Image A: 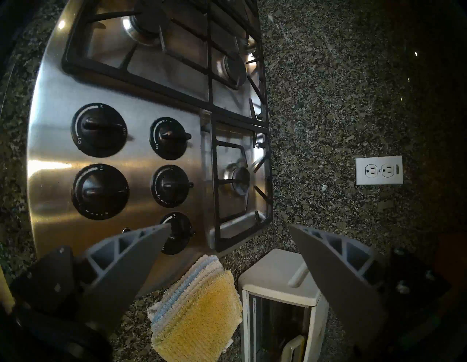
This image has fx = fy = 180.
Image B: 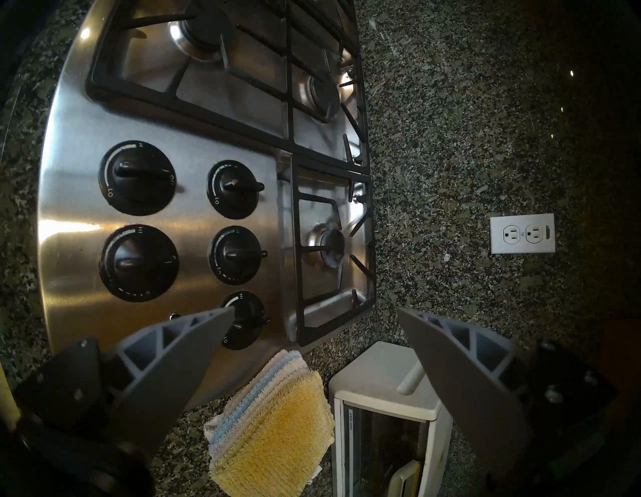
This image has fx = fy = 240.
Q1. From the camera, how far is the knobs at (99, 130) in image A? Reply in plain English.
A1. Roughly 0.196 metres.

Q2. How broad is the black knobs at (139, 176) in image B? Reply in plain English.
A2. About 0.068 metres across.

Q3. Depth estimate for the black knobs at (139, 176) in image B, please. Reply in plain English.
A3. Somewhere near 0.195 metres.

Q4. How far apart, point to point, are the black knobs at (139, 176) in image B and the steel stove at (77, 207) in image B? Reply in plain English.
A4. Estimated: 0.058 metres.

